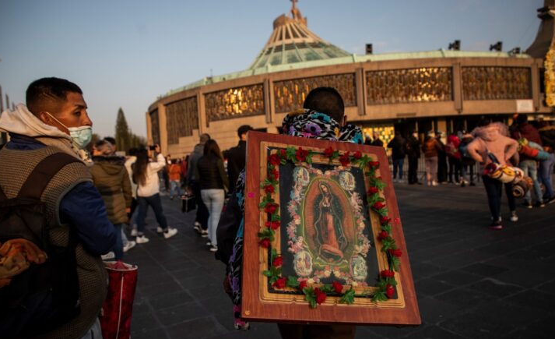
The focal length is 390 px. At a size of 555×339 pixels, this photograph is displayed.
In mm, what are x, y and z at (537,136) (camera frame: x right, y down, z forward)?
(5699, -717, 8456)

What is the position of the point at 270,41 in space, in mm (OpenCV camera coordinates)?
(-865, -15935, 48690)

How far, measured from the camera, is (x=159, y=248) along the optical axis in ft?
23.5

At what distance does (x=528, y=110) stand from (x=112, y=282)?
3894 centimetres

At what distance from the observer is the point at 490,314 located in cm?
347

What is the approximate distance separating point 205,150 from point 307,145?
16.8 ft

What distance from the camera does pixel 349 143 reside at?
1992mm

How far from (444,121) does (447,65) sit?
505 centimetres

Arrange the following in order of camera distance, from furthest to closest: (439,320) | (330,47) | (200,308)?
(330,47), (200,308), (439,320)

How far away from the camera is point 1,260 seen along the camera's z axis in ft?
4.96

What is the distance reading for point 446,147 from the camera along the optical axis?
13819 millimetres

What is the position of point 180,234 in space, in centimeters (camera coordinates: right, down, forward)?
(-207, 139, 833)

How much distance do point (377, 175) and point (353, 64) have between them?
106ft

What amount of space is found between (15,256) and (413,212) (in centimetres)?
874

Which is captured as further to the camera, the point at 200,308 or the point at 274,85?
the point at 274,85

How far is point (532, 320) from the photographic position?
10.8ft

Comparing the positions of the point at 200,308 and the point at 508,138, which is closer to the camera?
the point at 200,308

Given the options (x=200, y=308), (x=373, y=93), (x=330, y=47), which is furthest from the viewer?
(x=330, y=47)

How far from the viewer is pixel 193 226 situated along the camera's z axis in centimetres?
932

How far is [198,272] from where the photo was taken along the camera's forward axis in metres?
5.39

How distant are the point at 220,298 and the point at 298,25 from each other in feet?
159

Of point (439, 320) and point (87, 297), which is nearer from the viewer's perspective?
point (87, 297)

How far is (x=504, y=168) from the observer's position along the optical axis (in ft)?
20.7
